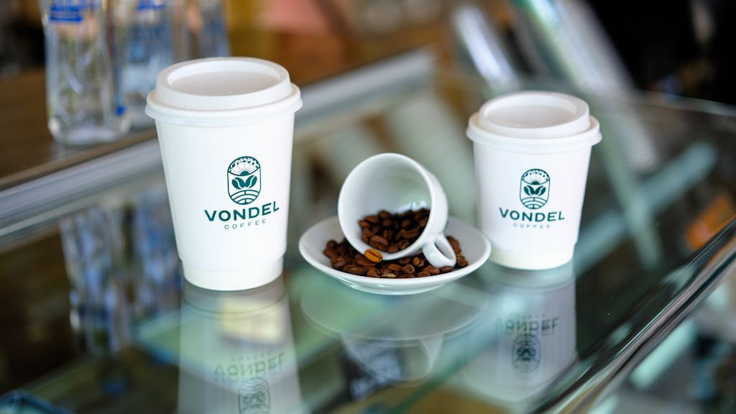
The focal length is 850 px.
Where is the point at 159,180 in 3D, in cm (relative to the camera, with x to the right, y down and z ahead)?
(-22, -3, 91)

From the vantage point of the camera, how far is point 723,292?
4.54 ft

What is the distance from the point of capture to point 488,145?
0.69 meters

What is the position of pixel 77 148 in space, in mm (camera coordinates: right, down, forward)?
(-313, -63, 914)

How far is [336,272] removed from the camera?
666 millimetres

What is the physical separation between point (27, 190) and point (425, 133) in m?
0.47

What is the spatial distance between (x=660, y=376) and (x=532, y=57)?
1.94ft

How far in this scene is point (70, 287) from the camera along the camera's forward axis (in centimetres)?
70

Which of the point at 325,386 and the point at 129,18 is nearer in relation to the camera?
the point at 325,386

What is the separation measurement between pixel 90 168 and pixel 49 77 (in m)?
0.13

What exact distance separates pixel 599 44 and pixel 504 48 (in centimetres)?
20

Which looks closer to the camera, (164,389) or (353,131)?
(164,389)

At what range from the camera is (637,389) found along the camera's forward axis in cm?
131

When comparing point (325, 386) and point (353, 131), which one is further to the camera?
point (353, 131)

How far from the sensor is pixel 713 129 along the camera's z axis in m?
1.08

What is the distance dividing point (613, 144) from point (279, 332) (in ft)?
1.89

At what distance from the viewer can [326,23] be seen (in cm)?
235

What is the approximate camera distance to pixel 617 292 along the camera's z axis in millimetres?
705

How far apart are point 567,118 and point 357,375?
0.29 meters

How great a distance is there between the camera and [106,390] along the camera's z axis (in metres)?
0.56

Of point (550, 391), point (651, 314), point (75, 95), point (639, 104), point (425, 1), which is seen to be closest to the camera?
point (550, 391)

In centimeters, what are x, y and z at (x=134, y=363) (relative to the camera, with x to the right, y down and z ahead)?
(-16, 11, 59)

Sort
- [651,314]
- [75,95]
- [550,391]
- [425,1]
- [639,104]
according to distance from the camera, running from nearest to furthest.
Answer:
[550,391]
[651,314]
[75,95]
[639,104]
[425,1]
